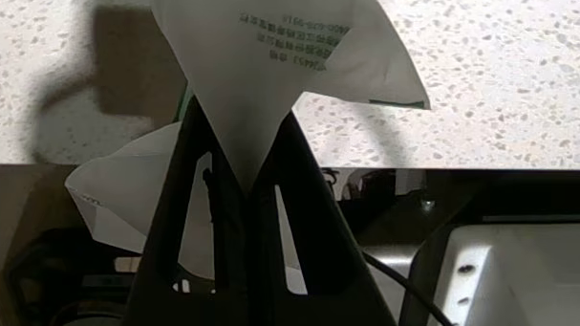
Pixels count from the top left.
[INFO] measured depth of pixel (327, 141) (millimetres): 341
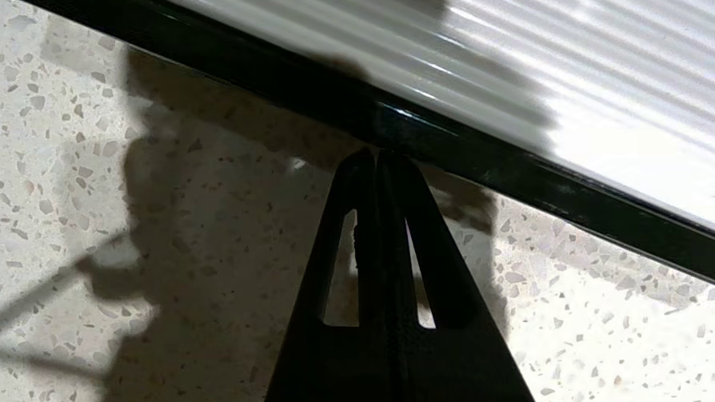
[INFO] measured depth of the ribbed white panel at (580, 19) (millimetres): 93
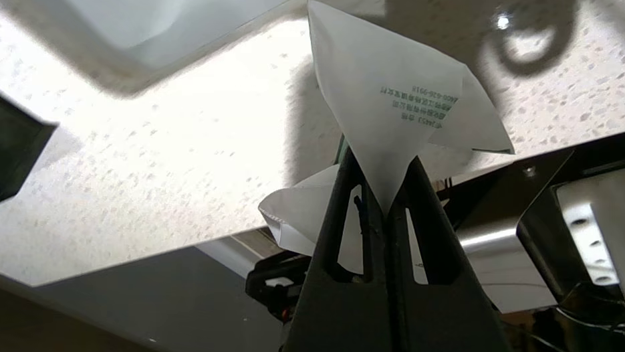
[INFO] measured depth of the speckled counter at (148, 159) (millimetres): 266
